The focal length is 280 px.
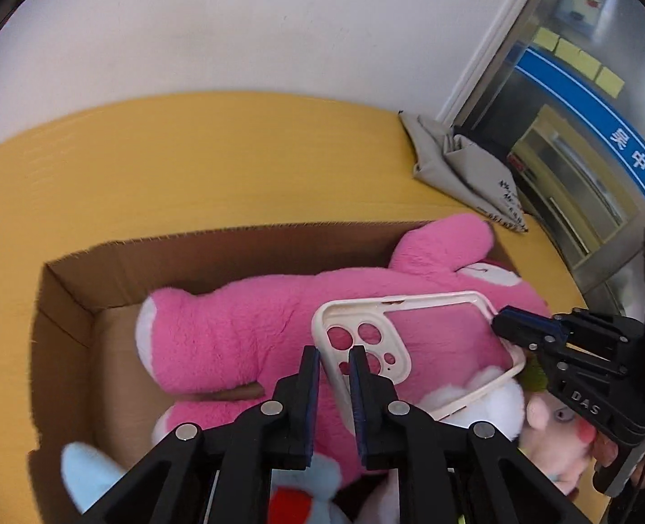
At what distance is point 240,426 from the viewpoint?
0.213ft

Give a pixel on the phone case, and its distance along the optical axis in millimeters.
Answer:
[419,354], 146 millimeters

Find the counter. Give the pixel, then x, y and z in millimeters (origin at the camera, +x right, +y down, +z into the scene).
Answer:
(199, 164), at (-173, -140, 348)

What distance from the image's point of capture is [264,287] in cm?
18.2

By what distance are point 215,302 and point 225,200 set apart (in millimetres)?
184

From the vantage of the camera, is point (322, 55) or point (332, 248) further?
point (322, 55)

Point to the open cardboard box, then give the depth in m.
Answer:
(109, 259), 0.158 m

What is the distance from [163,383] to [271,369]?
0.073 metres

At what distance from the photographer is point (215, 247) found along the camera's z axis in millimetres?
192

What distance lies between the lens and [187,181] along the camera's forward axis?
1.056 feet

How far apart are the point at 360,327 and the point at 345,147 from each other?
0.415m

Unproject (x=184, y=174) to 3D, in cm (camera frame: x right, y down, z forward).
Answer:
(-18.4, -11.9, 32.8)

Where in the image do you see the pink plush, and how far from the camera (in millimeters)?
[244,336], 160 millimeters

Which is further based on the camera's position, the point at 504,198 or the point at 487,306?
the point at 504,198

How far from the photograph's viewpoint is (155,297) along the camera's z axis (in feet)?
0.562

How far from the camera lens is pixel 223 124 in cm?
42.4

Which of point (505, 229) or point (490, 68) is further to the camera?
point (490, 68)

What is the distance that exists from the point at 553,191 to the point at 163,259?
92.0 cm

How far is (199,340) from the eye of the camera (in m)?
0.154

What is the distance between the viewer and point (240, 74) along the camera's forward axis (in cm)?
49.7

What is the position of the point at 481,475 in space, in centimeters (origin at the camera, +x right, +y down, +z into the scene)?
(3.8, 5.1, 4.4)
